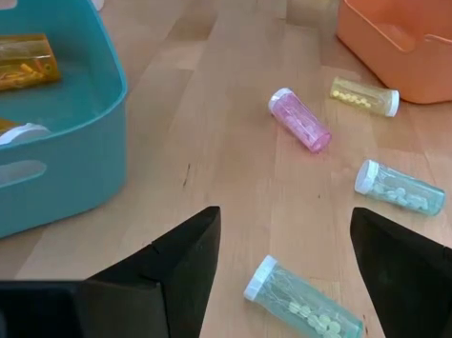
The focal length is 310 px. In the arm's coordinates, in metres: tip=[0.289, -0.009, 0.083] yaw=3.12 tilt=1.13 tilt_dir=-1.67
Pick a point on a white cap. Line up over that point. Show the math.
White cap: at (267, 266)
Where the gripper would land: (248, 320)
Gap right in the picture ≈ 0.008 m
Gap up in the picture ≈ 0.022 m
Picture right, in the arm's axes = (cos(yaw), sin(yaw)) = (cos(3.12), sin(3.12)) = (-1.000, 0.022)
Picture up, in the arm's axes = (-sin(yaw), cos(yaw)) = (-0.022, -1.000)
Move = gap right · picture right + gap up · picture up = 0.008 · (-1.000, 0.022) + 0.022 · (-0.022, -1.000) = (-0.008, -0.022) m
Target = tip + move = (0.289, -0.009) + (-0.008, -0.022) = (0.281, -0.031) m
Length of the move = √((-0.008)² + (-0.022)²) = 0.023 m
Lined up before moving (within 0.02 m)? 0.023 ≥ 0.02, so no
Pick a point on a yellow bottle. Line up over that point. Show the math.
Yellow bottle: at (6, 62)
Where the gripper would land: (248, 320)
Gap right in the picture ≈ -0.209 m
Gap up in the picture ≈ 0.175 m
Picture right, in the arm's axes = (cos(yaw), sin(yaw)) = (cos(3.12), sin(3.12)) = (-1.000, 0.022)
Picture up, in the arm's axes = (-sin(yaw), cos(yaw)) = (-0.022, -1.000)
Move = gap right · picture right + gap up · picture up = -0.209 · (-1.000, 0.022) + 0.175 · (-0.022, -1.000) = (0.205, -0.180) m
Target = tip + move = (0.289, -0.009) + (0.205, -0.180) = (0.494, -0.189) m
Length of the move = √(0.205² + (-0.180)²) = 0.273 m
Lined up before moving (within 0.02 m)? 0.273 ≥ 0.02, so no
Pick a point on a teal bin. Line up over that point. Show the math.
Teal bin: at (76, 105)
Where the gripper would land: (248, 320)
Gap right in the picture ≈ -0.160 m
Gap up in the picture ≈ 0.169 m
Picture right, in the arm's axes = (cos(yaw), sin(yaw)) = (cos(3.12), sin(3.12)) = (-1.000, 0.022)
Picture up, in the arm's axes = (-sin(yaw), cos(yaw)) = (-0.022, -1.000)
Move = gap right · picture right + gap up · picture up = -0.160 · (-1.000, 0.022) + 0.169 · (-0.022, -1.000) = (0.156, -0.173) m
Target = tip + move = (0.289, -0.009) + (0.156, -0.173) = (0.445, -0.182) m
Length of the move = √(0.156² + (-0.173)²) = 0.233 m
Lined up before moving (within 0.02 m)? 0.233 ≥ 0.02, so no
